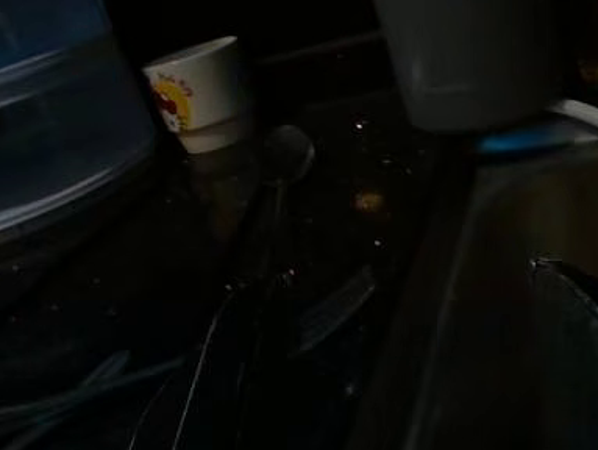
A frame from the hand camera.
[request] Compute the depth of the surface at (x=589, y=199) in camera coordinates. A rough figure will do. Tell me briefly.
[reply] It's roughly 38 cm from the lens.
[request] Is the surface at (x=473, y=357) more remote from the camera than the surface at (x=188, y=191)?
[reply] no
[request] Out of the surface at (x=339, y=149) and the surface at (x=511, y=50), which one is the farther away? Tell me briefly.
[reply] The surface at (x=339, y=149) is the more distant one.
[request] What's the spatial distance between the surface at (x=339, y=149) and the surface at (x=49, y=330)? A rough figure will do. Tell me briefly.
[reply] Estimated: 22 cm.
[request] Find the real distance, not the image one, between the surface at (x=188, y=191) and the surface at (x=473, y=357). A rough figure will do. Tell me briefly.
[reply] Estimated: 26 cm.
